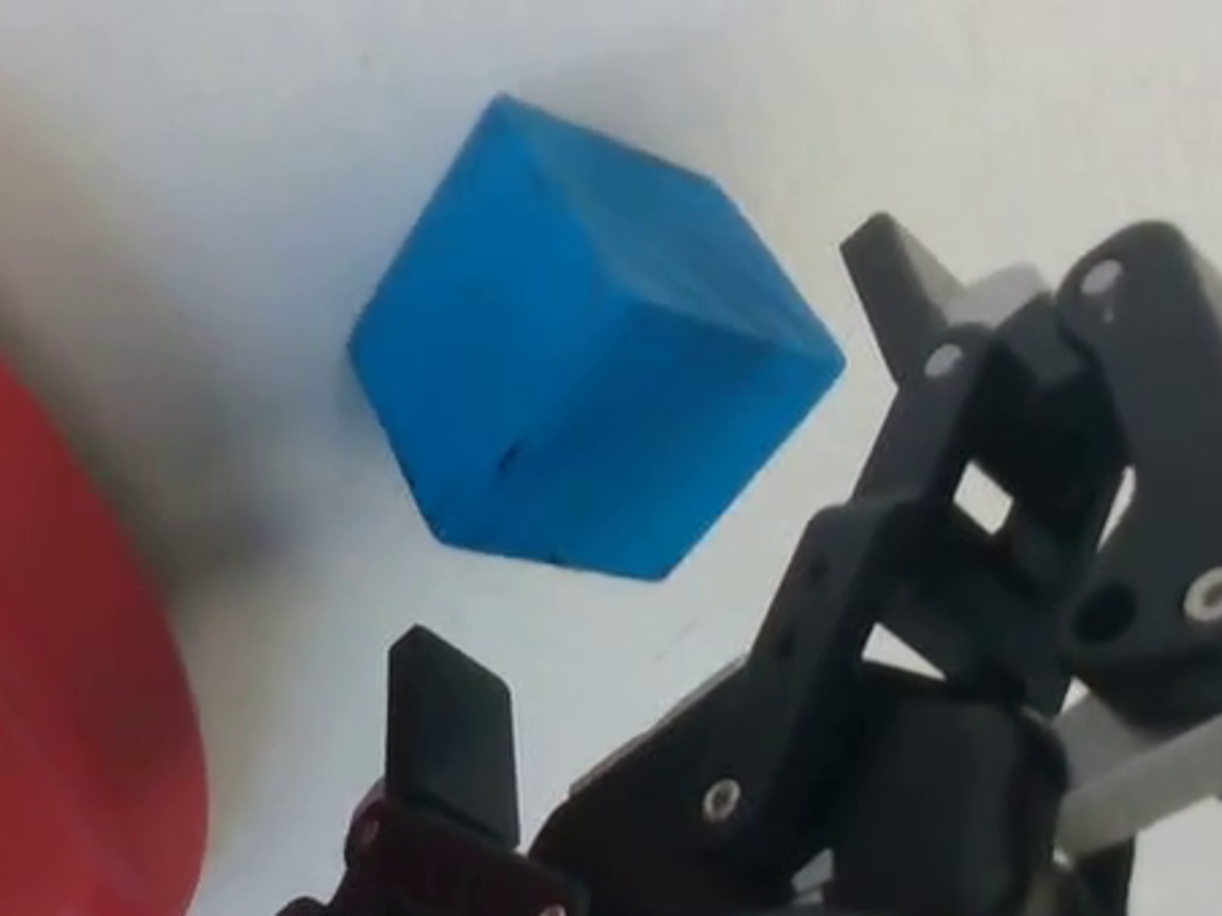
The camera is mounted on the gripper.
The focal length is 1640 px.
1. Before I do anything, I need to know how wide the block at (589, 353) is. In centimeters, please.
Maybe 6.6cm.
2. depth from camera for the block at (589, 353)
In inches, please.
The depth is 9.0in.
